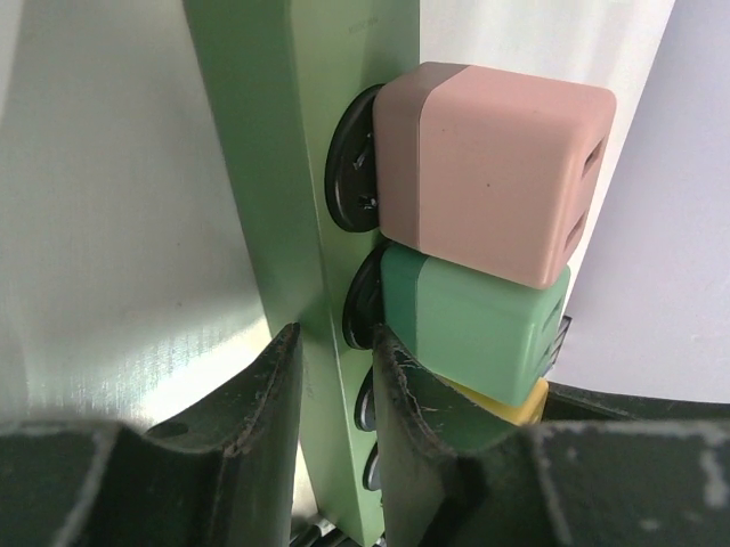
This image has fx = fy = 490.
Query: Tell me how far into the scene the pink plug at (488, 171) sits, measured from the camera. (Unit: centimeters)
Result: 10.0 centimeters.
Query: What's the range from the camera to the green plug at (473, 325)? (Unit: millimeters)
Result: 126 millimeters.
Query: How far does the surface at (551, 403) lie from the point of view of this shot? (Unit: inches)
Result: 6.3 inches.
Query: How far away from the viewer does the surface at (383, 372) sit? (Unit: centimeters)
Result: 10.6 centimeters.
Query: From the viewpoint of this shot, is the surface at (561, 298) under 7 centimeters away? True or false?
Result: False.
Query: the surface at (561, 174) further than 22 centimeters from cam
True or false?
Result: False.
